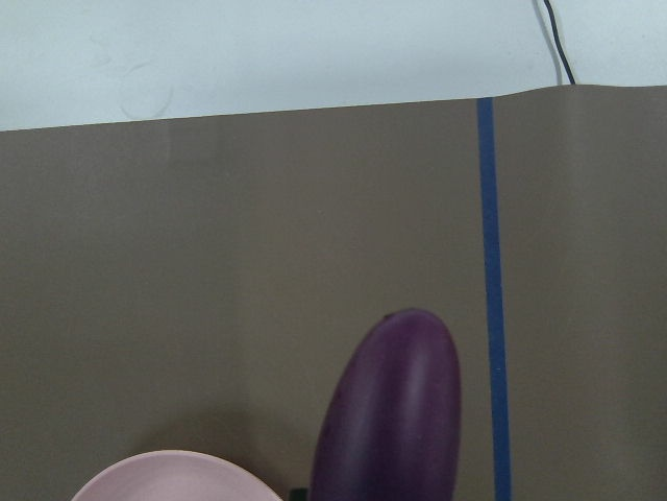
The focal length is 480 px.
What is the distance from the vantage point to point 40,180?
38.2cm

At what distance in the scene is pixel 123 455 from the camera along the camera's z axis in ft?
1.147

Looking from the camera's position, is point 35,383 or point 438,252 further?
point 35,383

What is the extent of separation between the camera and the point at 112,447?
0.352 m

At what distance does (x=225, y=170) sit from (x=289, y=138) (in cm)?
5.3

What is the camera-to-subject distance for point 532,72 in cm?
41.5

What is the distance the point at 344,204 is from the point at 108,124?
197 mm

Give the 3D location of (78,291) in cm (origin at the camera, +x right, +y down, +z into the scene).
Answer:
(-19.4, 3.0, 36.8)

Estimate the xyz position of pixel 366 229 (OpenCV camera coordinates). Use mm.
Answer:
(23, -16, 335)

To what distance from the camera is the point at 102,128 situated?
0.377 metres

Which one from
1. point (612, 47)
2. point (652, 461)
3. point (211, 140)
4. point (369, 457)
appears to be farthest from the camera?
point (612, 47)

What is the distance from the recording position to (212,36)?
1.542 feet

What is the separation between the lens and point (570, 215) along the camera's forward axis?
313 millimetres

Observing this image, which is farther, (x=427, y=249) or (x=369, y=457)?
(x=427, y=249)

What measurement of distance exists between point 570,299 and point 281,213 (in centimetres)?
20.0

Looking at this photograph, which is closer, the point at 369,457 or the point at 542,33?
the point at 369,457

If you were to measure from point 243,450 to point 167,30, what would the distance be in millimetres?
398

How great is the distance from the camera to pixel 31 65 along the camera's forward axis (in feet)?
1.643

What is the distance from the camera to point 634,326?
0.301 metres

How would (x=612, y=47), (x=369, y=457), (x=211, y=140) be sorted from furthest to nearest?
1. (x=612, y=47)
2. (x=211, y=140)
3. (x=369, y=457)

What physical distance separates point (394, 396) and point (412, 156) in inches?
9.33

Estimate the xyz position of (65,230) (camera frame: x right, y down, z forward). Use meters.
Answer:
(-0.208, -0.017, 0.375)

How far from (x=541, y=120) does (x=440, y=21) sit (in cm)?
17.1
